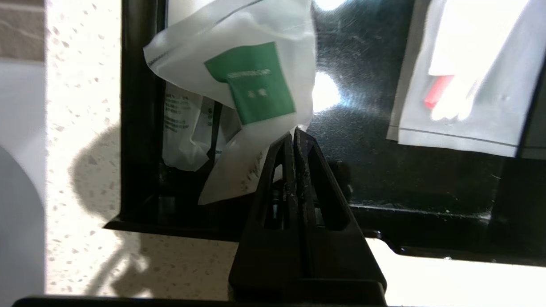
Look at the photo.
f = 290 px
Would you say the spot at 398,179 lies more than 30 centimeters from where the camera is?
nope
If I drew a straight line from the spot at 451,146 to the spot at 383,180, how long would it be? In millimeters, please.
39 millimeters
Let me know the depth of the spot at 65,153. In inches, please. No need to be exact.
6 inches
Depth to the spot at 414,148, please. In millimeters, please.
163 millimeters
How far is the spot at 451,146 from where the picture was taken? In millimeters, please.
155 millimeters
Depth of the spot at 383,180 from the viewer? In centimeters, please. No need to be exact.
17 centimeters
